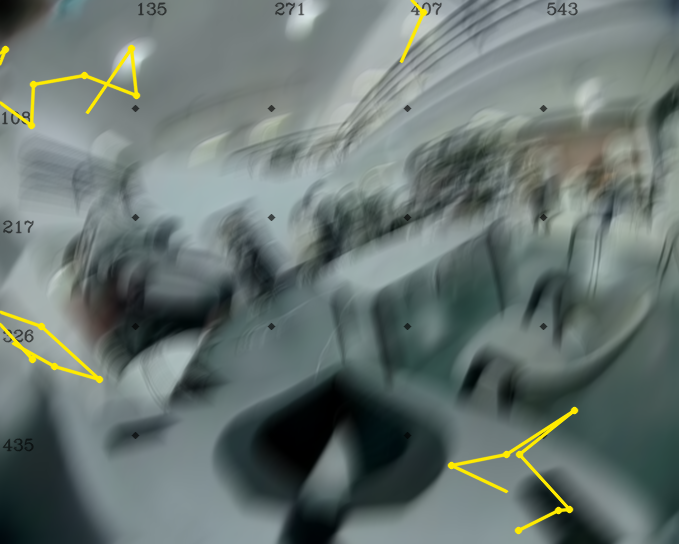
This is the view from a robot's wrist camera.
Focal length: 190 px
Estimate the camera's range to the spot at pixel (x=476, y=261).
2.03 m
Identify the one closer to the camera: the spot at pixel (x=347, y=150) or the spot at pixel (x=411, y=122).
the spot at pixel (x=411, y=122)
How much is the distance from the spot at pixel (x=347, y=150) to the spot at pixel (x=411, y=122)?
2.26 m
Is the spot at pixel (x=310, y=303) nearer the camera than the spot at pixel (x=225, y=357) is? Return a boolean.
false
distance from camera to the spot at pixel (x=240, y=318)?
2.95 m
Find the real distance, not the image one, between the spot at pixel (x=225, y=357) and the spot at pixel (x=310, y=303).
1.29 m
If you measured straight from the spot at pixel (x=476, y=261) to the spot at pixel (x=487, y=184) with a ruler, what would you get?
1.56 m
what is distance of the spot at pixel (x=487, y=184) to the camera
2.50 m
